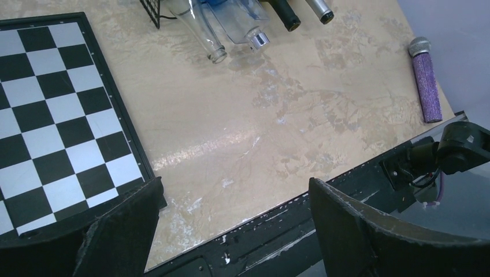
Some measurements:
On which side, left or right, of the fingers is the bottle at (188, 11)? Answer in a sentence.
The lateral correction needed for the bottle at (188, 11) is to the left.
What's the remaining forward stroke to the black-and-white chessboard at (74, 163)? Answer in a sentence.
The forward offset of the black-and-white chessboard from the gripper's fingertips along the approach axis is 4.3 inches.
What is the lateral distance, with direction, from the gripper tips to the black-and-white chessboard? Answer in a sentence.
Lining my fingers up with the black-and-white chessboard takes a sideways move of 8.5 inches to the left.
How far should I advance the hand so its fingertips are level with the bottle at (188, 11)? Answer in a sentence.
In the gripper's forward direction, the gap from the tips to the bottle at (188, 11) measures 13.7 inches.
